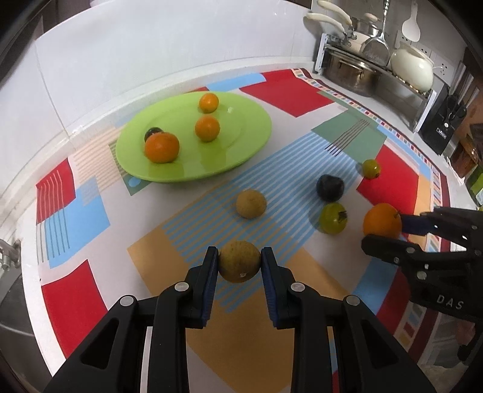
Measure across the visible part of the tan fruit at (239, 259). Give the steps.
Physical span ≈ 2.6 cm
Opposite edges: (239, 240), (239, 283)
Span in the image = 283 - 240 = 43 px
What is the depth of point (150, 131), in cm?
20.3
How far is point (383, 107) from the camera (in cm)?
40.7
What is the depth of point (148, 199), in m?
0.180
